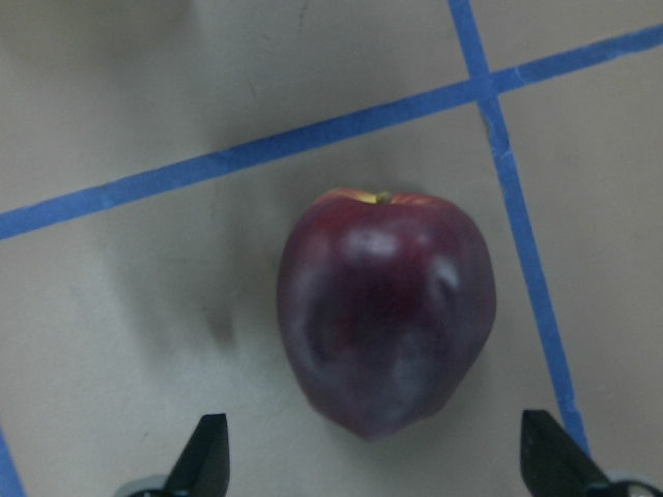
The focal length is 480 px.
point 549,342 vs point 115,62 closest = point 115,62
